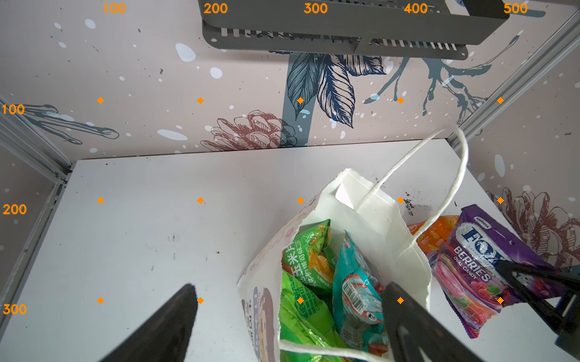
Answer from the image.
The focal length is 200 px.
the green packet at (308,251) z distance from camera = 331 millimeters
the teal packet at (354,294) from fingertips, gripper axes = 83 millimeters to the right; 148 millimeters down; 102 millimeters forward
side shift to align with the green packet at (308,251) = 36 millimeters to the right
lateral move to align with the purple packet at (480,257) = 287 millimeters to the right
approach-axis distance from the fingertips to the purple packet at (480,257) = 155 millimeters
